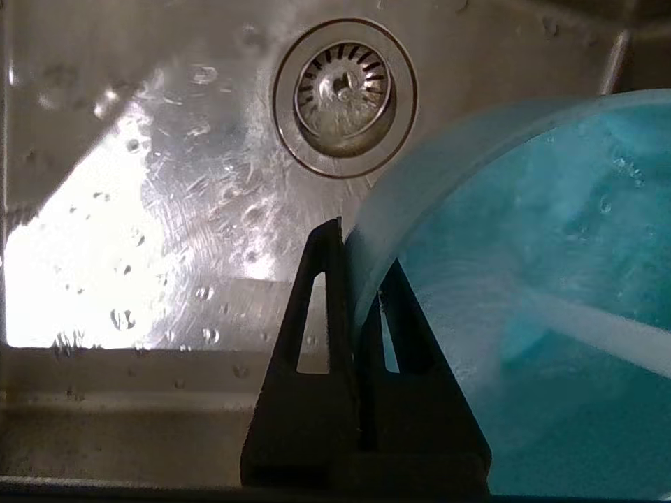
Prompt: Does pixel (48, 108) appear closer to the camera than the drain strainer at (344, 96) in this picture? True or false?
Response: True.

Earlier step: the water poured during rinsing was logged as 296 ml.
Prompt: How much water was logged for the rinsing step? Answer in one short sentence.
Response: The log recorded 296 ml of water.

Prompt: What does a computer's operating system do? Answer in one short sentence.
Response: It manages the computer's hardware and lets other programs run.

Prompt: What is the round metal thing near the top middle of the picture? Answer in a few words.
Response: A sink drain with a strainer

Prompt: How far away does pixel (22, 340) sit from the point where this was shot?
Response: 32.1 centimeters.

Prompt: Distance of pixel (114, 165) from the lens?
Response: 31.0 centimeters.

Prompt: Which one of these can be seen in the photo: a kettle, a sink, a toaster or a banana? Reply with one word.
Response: Sink

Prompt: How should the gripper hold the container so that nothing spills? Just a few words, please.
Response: Firmly by the rim, kept level

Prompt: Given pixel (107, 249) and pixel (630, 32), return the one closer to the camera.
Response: Pixel (107, 249).

